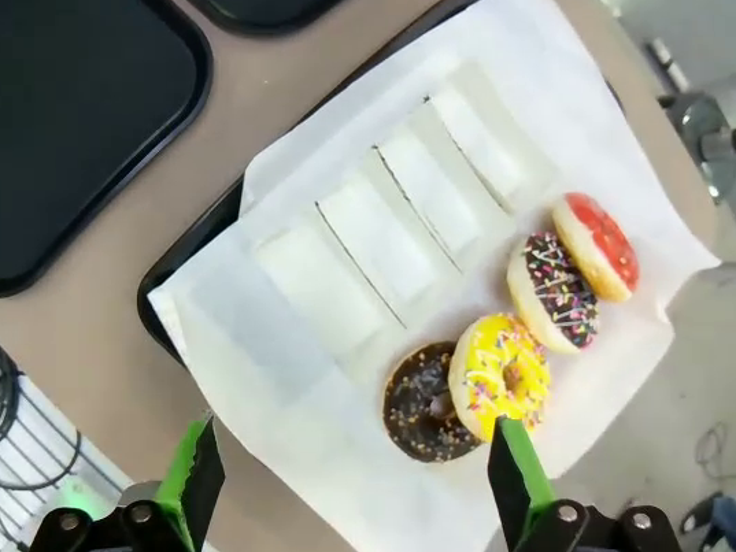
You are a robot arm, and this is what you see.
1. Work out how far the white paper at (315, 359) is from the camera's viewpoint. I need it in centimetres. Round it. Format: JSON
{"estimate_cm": 30}
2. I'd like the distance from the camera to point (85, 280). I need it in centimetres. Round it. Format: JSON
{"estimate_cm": 27}
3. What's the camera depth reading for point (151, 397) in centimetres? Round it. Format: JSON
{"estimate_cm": 29}
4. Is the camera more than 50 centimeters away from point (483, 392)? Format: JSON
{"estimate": false}
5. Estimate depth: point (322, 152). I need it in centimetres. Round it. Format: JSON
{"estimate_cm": 27}
